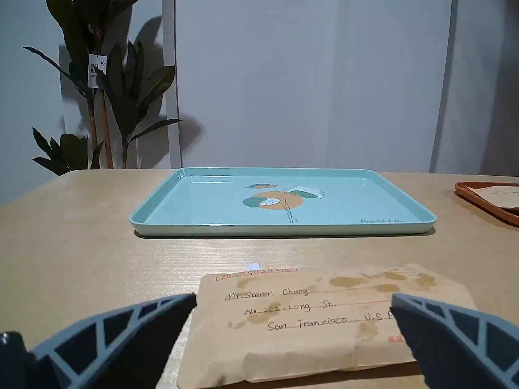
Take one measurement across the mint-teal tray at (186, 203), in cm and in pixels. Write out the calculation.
True size ≈ 34.4 cm
Edge pixels: (141, 203), (418, 201)
Size in pixels = √((418 − 141)² + (203 − 201)²) = 277 px
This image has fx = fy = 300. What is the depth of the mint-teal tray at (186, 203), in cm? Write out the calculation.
Distance from the camera = focal length × true size / size in pixels = 300 × 34.4 / 277 = 37.3 cm
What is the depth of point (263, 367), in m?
0.15
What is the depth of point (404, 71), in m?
1.38
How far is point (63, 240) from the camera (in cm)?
28.6
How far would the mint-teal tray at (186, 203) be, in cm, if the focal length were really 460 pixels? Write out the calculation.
Distance from the camera = focal length × true size / size in pixels = 460 × 34.4 / 277 = 57.1 cm
